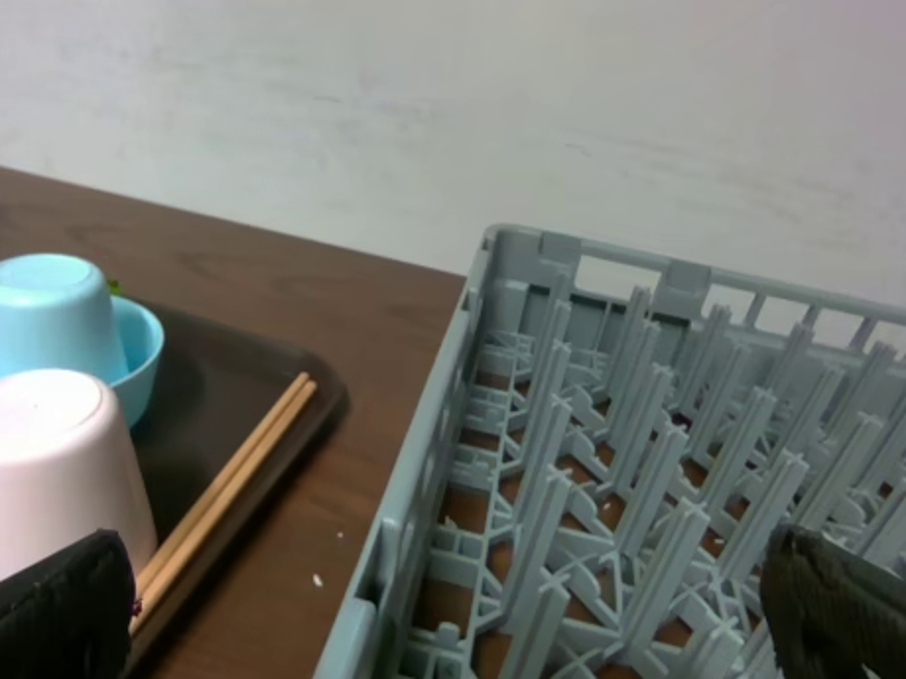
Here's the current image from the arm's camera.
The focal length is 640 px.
Question: If a right-to-left scan line sweeps across the photo, does it pass the gripper after or before the white cup?
Answer: Before

Question: To group a napkin with the black tray at (x=227, y=370), which side of the photo, left or right, should it be placed on?
Answer: Left

